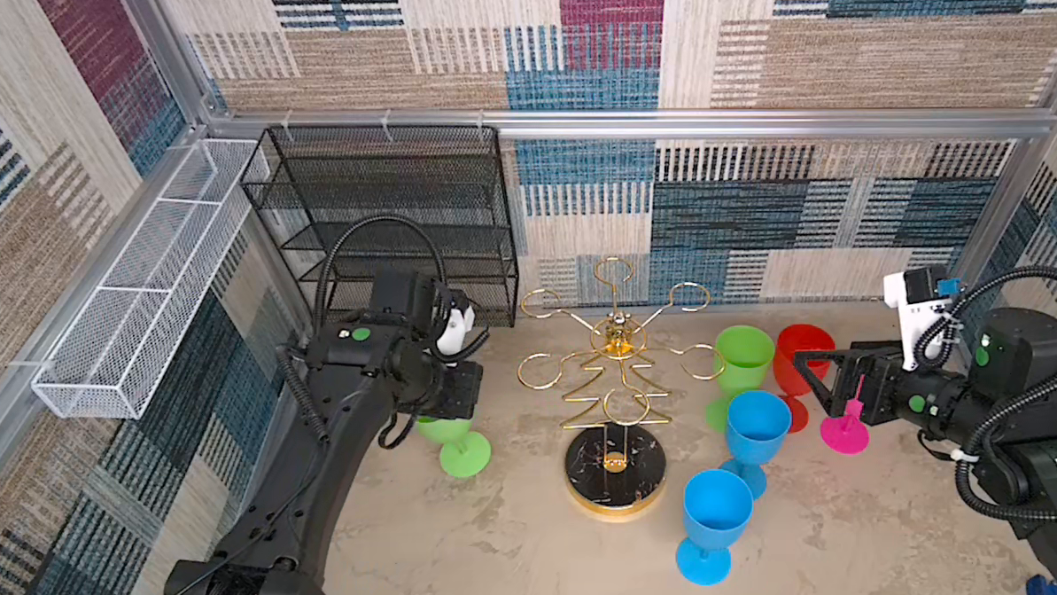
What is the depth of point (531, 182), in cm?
106.4
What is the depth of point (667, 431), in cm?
106.2
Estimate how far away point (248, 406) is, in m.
1.075
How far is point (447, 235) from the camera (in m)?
1.142
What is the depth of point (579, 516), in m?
0.973
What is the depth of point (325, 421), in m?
0.519
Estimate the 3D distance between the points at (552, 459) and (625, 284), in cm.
37.5
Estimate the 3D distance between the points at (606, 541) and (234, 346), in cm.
64.5
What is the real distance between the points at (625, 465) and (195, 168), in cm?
71.5
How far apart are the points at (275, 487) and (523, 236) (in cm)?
73.9
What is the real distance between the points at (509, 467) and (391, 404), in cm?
45.5
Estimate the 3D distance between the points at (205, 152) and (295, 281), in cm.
20.5
